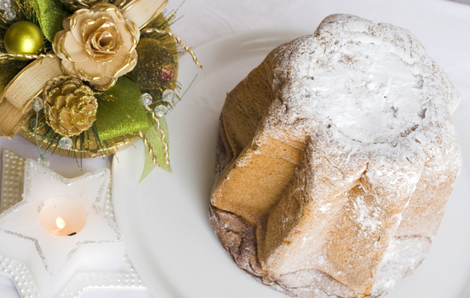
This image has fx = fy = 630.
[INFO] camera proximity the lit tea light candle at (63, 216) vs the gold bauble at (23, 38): gold bauble
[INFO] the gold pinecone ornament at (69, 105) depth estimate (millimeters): 454
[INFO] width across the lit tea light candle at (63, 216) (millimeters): 39
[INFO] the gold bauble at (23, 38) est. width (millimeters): 28
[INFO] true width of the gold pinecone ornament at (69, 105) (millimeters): 39
